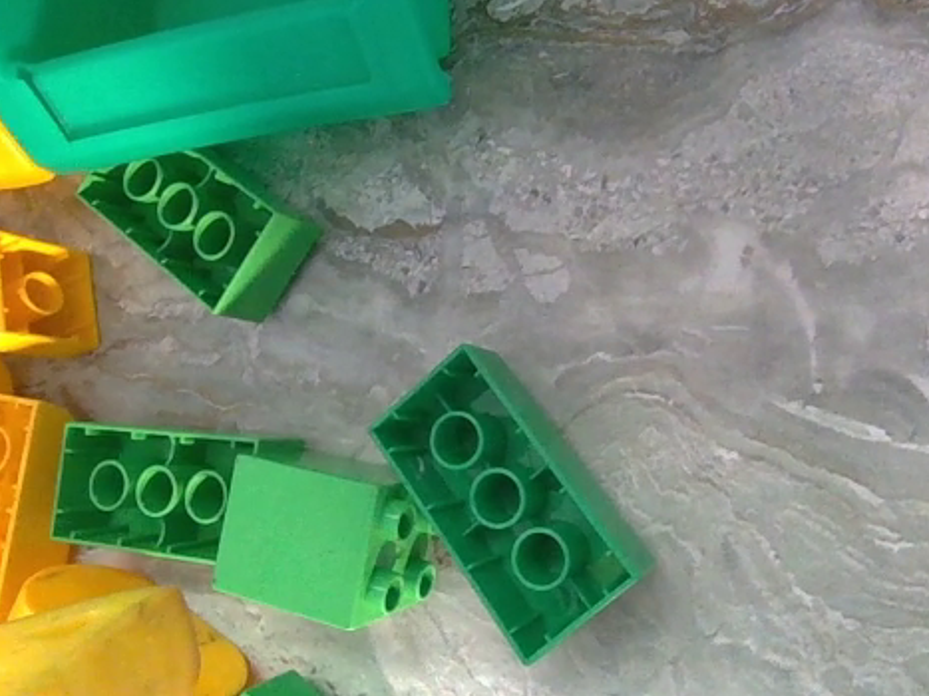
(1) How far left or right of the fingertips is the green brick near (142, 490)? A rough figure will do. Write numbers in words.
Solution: one hundred ten millimetres to the left
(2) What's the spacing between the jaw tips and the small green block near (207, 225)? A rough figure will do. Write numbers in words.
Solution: one hundred sixty-two millimetres
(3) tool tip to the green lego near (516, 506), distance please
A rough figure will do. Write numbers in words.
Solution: eighty-seven millimetres
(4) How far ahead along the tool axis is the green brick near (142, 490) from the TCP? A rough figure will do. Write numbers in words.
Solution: ninety-four millimetres
